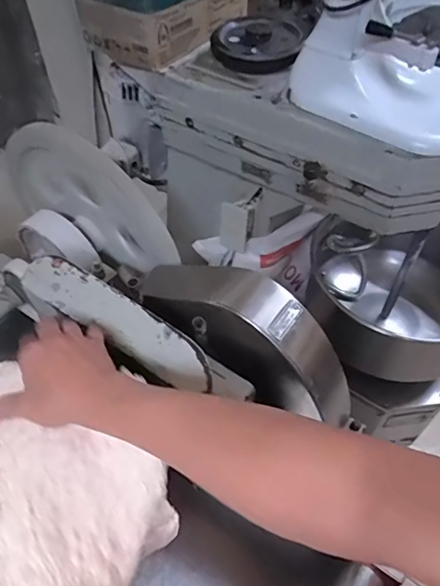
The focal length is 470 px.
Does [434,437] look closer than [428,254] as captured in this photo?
No

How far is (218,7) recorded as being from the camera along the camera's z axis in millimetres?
1067

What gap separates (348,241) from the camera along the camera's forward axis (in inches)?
47.06

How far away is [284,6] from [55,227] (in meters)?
1.385

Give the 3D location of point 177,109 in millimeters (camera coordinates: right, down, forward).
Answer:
(-95, -405, 1037)

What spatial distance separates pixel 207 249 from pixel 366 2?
0.583 meters

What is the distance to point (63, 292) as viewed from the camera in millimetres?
638

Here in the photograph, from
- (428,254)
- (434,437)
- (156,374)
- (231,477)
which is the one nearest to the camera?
(231,477)

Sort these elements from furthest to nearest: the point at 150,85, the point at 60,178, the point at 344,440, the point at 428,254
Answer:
1. the point at 428,254
2. the point at 150,85
3. the point at 60,178
4. the point at 344,440

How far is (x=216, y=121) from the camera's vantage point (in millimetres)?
991

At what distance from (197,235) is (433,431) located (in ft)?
3.456

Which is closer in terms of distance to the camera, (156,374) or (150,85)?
(156,374)

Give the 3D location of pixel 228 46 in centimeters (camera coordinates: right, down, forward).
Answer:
(1.7, -50.0, 95.6)

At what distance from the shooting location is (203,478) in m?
0.384

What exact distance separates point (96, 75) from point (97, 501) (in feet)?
4.002

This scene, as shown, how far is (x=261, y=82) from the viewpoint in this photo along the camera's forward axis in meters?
0.965

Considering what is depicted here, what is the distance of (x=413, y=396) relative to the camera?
3.822 feet

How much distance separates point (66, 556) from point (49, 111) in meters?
1.174

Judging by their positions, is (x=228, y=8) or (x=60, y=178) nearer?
(x=60, y=178)

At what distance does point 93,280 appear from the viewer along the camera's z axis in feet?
2.021

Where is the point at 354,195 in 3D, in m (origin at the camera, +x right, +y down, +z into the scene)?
(0.257, -0.186, 0.897)

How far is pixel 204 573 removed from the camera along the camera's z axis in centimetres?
91.3

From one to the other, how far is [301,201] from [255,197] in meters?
0.118
